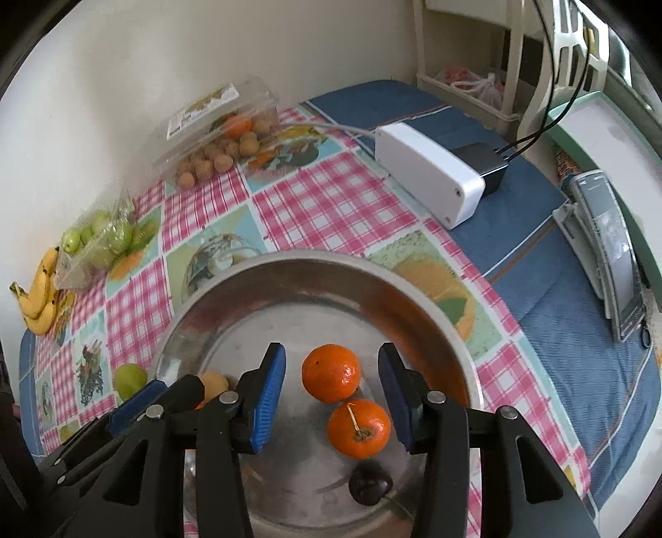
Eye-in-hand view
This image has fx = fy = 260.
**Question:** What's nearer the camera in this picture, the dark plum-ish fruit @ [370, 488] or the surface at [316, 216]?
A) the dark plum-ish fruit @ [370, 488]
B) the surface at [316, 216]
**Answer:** A

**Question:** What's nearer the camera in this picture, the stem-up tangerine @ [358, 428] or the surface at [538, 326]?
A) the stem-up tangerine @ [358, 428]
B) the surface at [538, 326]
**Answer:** A

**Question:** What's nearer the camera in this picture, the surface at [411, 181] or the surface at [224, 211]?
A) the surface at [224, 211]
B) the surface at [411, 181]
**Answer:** B

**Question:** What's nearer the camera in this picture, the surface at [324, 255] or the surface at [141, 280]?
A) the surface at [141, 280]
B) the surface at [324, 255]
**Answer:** B

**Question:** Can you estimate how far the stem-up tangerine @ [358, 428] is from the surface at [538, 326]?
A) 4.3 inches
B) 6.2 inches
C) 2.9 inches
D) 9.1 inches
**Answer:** B

